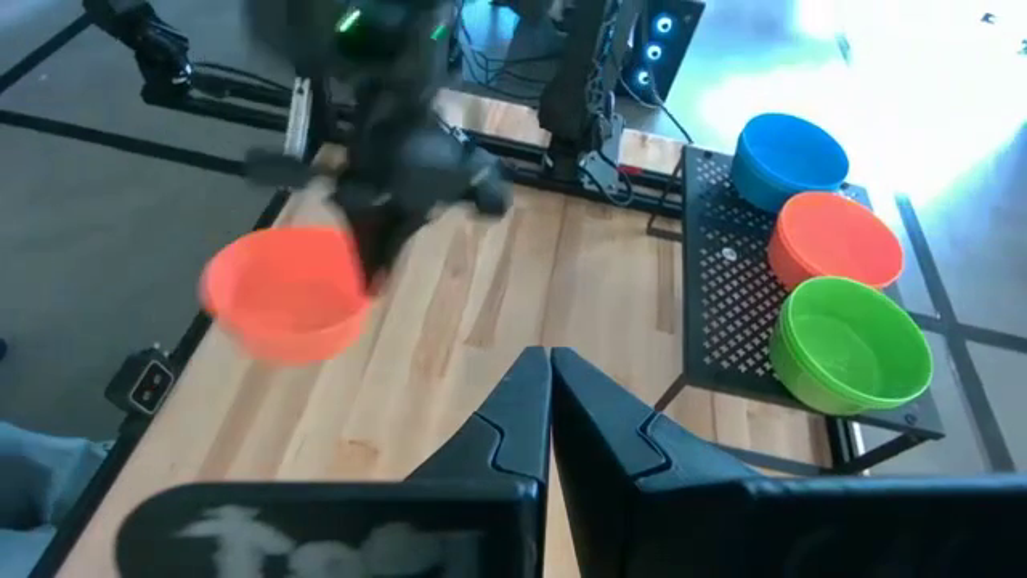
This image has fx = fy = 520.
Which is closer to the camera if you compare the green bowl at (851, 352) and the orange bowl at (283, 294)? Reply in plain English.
I'd say the orange bowl.
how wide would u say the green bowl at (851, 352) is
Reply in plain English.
Looks like 12.7 centimetres.
